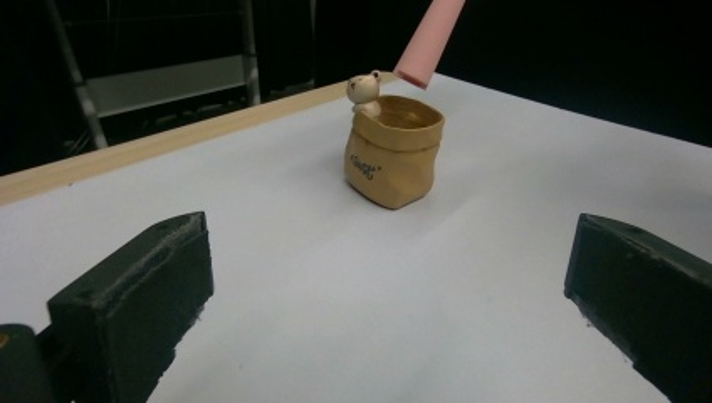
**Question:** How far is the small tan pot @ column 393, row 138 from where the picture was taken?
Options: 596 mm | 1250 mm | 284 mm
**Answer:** 284 mm

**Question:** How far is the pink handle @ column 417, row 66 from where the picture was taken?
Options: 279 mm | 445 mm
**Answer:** 279 mm

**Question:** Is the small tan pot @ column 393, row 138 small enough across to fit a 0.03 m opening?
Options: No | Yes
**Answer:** No

